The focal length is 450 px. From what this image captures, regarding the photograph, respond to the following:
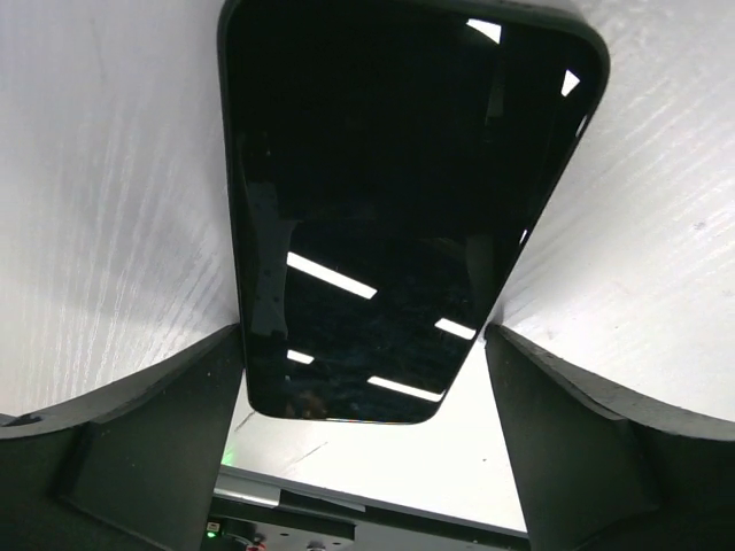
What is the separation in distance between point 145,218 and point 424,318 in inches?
3.10

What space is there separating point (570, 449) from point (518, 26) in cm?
7.9

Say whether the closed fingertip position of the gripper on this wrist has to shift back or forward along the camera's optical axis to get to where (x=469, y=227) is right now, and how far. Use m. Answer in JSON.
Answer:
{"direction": "back", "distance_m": 0.044}

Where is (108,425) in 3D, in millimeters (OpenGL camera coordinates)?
(-43, -24, -74)

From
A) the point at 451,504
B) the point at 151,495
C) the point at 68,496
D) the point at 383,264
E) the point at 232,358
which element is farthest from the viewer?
the point at 451,504

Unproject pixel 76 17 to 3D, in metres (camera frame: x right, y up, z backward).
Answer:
(-0.052, 0.047, -0.079)

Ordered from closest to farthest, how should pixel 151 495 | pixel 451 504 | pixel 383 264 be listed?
pixel 151 495 < pixel 383 264 < pixel 451 504

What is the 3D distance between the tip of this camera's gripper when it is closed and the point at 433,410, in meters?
0.045

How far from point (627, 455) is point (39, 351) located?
7.23 inches

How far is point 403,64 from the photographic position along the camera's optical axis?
8.0 cm

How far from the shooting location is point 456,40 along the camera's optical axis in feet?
0.251

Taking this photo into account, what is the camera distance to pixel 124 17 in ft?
0.259

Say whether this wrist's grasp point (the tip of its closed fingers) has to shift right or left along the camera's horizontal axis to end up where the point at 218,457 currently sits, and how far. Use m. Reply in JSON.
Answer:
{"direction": "left", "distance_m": 0.041}

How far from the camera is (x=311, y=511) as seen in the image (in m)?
0.297

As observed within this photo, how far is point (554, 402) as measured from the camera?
0.096 meters

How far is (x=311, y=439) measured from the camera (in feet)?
0.690

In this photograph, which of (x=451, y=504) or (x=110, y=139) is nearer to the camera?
(x=110, y=139)

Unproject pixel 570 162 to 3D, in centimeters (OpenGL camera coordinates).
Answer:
(4.4, 2.6, -9.9)

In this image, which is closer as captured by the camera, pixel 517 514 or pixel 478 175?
pixel 478 175

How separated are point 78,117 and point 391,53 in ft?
0.219

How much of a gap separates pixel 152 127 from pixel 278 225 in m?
0.033

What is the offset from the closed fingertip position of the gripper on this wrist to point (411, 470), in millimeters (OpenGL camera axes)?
(23, -81, -87)

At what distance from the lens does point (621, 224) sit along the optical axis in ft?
0.366

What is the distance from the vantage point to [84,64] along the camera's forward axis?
85mm

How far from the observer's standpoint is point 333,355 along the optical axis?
143mm

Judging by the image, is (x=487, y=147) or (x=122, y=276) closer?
(x=487, y=147)

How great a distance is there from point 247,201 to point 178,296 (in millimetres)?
51
